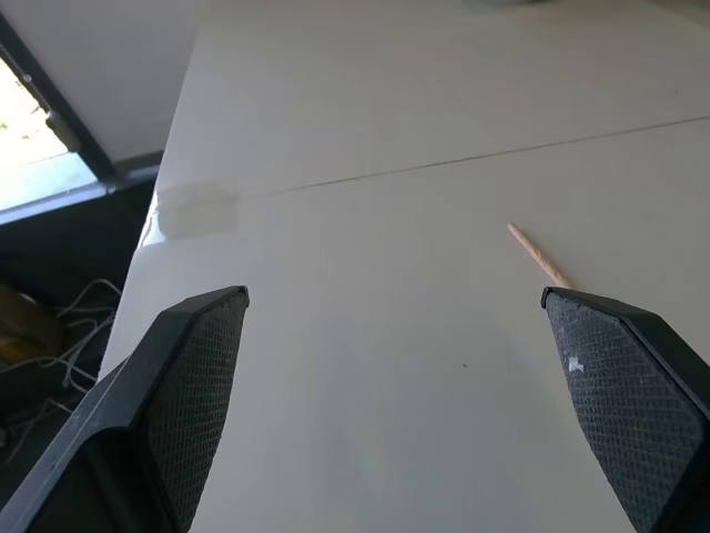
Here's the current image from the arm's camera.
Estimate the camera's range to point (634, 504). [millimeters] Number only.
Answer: 70
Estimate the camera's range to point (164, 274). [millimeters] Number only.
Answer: 284
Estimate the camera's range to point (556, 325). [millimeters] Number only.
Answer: 96
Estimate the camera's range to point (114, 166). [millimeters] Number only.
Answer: 946
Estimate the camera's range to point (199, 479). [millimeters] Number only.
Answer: 73
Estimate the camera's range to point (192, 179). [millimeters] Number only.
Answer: 345
